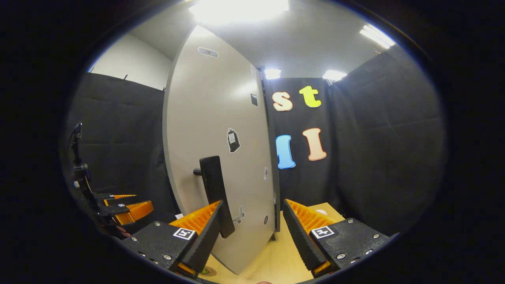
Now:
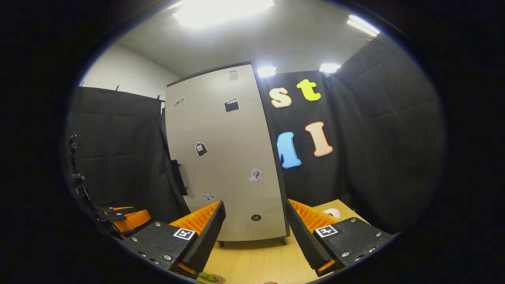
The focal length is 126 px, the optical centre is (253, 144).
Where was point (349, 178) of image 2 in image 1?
[339, 183]
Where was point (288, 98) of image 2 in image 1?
[290, 103]
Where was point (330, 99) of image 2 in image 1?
[329, 108]
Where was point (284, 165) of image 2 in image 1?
[279, 165]
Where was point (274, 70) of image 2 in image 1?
[279, 74]
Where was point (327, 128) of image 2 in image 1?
[323, 134]
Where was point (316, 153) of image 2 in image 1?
[310, 157]
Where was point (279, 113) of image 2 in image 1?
[279, 116]
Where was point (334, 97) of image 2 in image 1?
[334, 106]
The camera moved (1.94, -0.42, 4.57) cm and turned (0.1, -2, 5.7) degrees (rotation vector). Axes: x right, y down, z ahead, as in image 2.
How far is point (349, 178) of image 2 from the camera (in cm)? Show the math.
Match in image 1: (339, 183)
Lens distortion: too large to triangulate
Depth by eye ≈ 73.1 cm
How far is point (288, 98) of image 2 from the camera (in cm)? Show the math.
Match in image 1: (290, 103)
Lens distortion: too large to triangulate
Depth by eye ≈ 94.0 cm
